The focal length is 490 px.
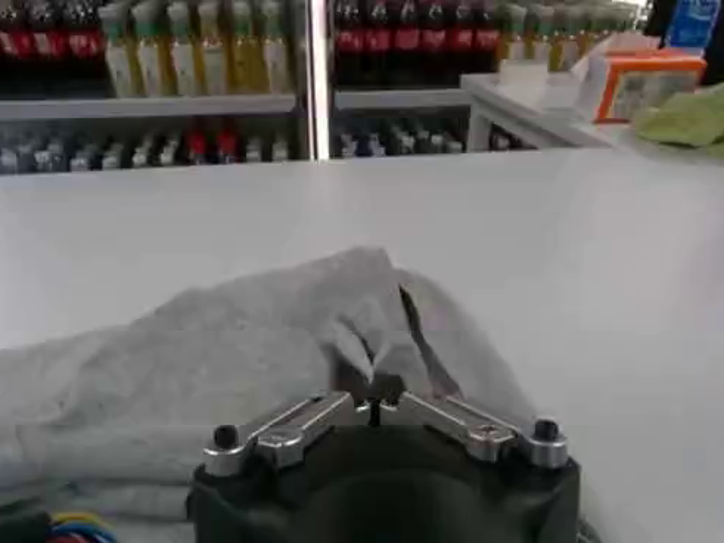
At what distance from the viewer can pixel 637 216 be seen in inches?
17.03

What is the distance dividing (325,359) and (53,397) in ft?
0.418

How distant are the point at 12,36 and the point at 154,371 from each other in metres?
1.219

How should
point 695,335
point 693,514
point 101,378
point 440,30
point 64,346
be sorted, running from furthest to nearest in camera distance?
point 440,30, point 695,335, point 64,346, point 101,378, point 693,514

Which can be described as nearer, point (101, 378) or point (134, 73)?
point (101, 378)

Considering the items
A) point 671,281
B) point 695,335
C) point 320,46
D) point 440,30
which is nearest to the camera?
point 695,335

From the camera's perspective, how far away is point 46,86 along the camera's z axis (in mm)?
1145

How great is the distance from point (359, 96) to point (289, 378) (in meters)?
1.106

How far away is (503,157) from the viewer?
1.873 feet

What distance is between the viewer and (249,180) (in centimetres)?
48.5

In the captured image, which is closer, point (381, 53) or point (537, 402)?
point (537, 402)

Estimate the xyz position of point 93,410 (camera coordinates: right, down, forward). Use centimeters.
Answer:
(-11.9, 6.2, 21.3)

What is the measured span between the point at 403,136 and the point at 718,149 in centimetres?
85.5

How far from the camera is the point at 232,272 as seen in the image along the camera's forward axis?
0.331m

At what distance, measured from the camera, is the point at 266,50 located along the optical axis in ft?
3.872

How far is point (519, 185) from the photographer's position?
19.45 inches

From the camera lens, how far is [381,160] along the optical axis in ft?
1.800

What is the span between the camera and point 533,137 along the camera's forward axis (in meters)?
0.870

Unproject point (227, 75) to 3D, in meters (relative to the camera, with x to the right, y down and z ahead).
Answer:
(-0.328, -0.476, 1.194)

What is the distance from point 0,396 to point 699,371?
35.0 centimetres

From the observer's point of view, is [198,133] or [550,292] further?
[198,133]

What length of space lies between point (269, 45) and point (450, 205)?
3.047 feet

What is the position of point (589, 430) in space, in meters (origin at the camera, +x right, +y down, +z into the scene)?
(0.103, 0.072, 0.220)
